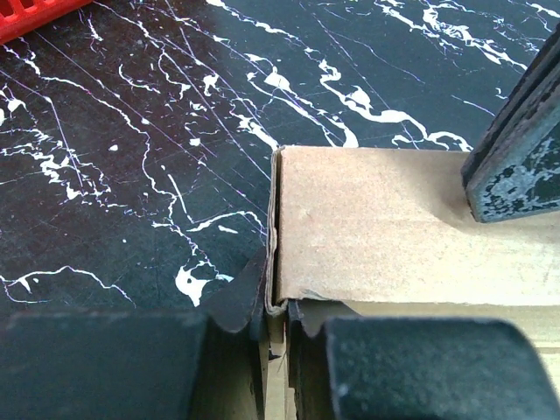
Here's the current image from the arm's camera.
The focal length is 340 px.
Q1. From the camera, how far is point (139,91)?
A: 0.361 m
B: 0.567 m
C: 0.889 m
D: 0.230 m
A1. D

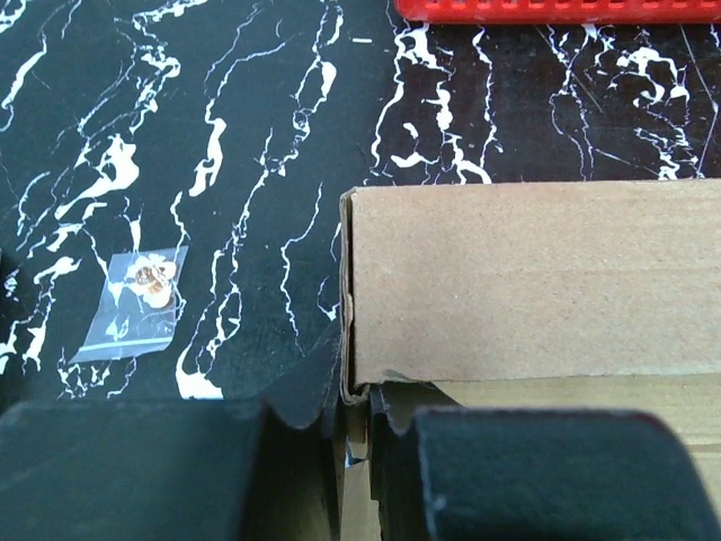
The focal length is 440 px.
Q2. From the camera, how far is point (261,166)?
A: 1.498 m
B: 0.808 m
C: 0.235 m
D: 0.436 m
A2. C

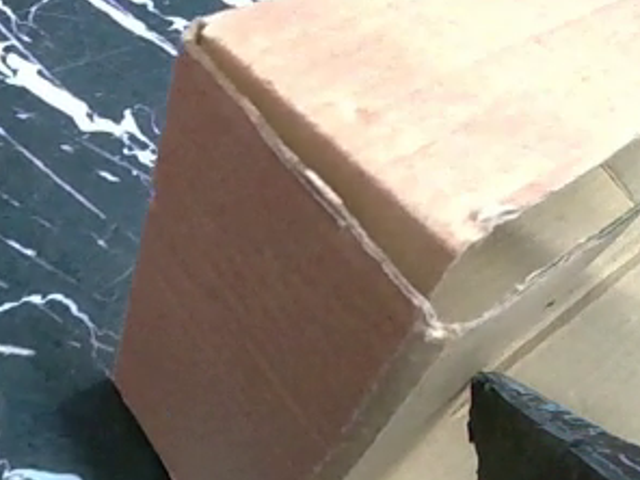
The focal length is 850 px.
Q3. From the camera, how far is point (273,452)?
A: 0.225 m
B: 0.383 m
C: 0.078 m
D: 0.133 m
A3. D

